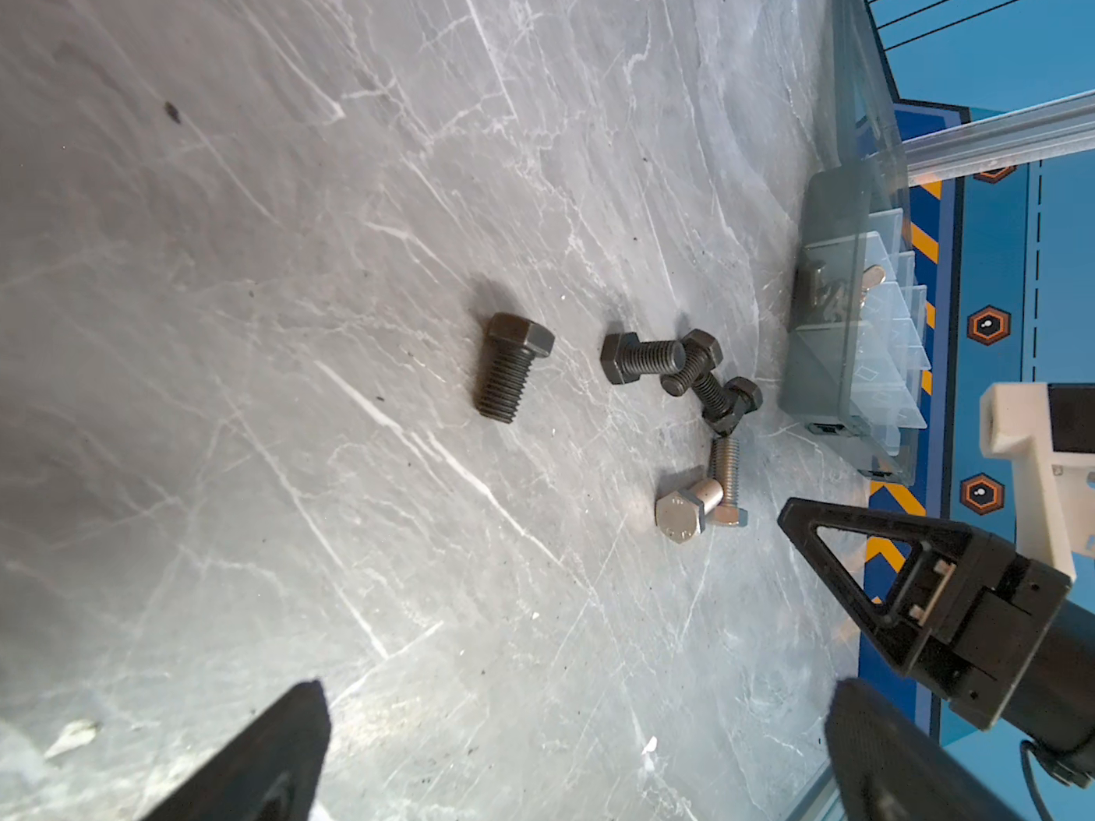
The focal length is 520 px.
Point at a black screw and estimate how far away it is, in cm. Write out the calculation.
Pixel: (518, 338)
Endpoints: (479, 413), (529, 319)
Span in pixels = √((529 − 479)² + (413 − 319)²) = 106 px
Real span ≈ 3.5 cm
Depth = focal length × real span ÷ span in pixels = 520 × 3.5 ÷ 106 = 17.2 cm
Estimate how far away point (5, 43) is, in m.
0.10
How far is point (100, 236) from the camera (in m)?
0.11
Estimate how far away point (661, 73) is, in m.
0.27
